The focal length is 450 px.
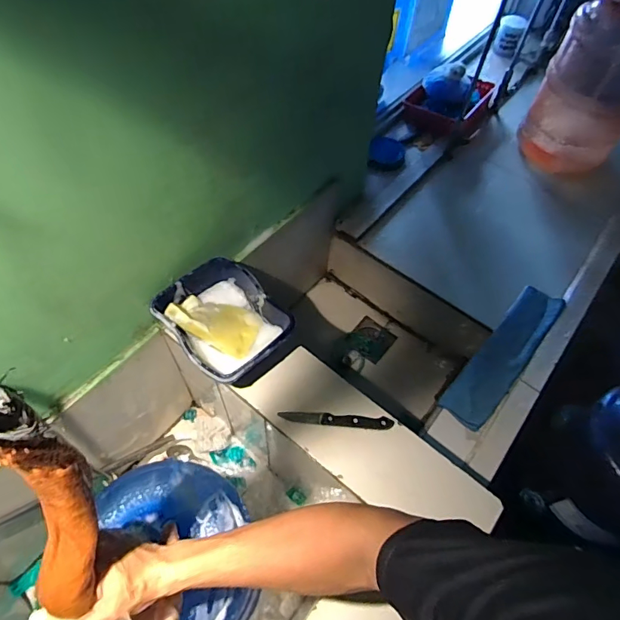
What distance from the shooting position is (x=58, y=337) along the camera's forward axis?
0.62m

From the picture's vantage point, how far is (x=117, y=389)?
3.240 feet

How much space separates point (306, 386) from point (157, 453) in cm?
48.3

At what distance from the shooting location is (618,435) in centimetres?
81.1

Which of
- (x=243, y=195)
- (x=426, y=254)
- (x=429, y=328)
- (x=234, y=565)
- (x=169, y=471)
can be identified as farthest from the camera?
(x=429, y=328)

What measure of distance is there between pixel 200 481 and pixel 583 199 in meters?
1.23

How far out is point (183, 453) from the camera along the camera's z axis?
1.02 meters

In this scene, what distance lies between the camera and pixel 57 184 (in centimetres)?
50.3

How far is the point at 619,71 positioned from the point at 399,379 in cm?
97.6

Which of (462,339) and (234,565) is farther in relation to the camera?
(462,339)

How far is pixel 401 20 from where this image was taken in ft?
3.85

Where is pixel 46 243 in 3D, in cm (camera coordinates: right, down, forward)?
(-31.2, -7.8, 52.6)

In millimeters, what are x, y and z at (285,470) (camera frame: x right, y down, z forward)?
(-56, 363, 1005)

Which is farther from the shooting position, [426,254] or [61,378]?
[426,254]

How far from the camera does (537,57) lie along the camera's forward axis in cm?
157.0

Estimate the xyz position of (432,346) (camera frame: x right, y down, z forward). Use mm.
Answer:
(327, 98, 1193)

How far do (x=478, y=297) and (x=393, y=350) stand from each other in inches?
11.26

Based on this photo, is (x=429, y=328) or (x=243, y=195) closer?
(x=243, y=195)

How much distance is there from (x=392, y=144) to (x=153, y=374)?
885 millimetres

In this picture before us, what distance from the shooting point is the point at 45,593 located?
1.267 feet

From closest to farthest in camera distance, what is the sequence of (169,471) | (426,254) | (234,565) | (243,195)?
(234,565)
(169,471)
(243,195)
(426,254)

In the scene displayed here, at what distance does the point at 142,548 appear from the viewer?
45.8 cm

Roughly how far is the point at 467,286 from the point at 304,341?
0.42m
